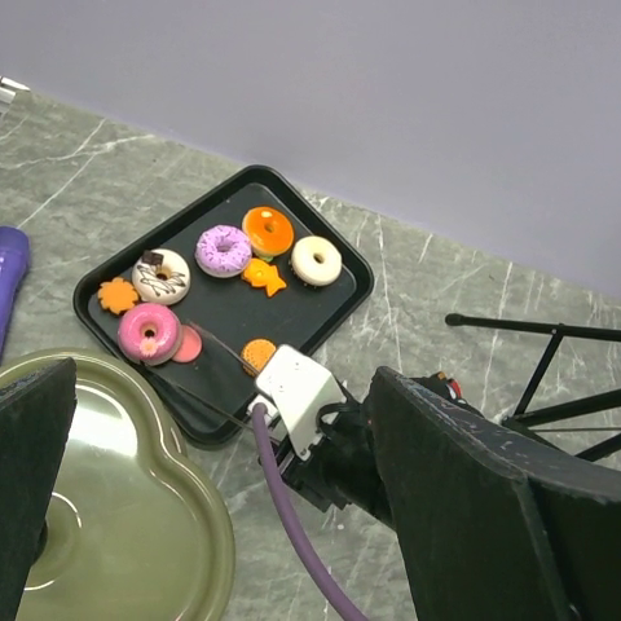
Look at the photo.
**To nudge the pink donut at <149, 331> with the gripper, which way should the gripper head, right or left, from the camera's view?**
left

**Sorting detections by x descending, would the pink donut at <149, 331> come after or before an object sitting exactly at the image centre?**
after

